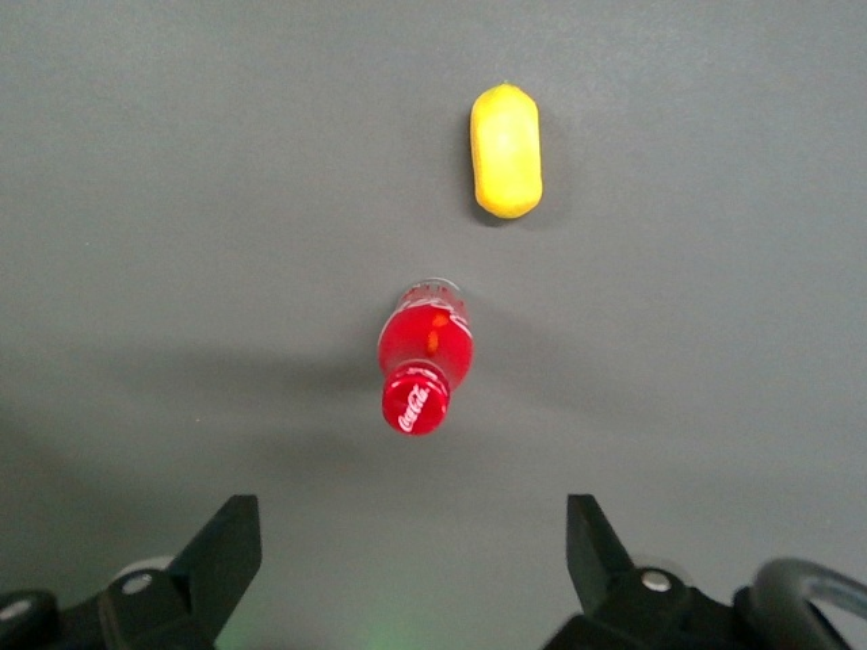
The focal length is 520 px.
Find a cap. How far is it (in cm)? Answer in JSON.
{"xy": [416, 386], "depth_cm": 20.8}
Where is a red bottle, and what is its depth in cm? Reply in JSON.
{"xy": [426, 339], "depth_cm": 24.7}
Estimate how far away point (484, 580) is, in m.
0.44
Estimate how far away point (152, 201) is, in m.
0.37
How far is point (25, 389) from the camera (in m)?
0.40
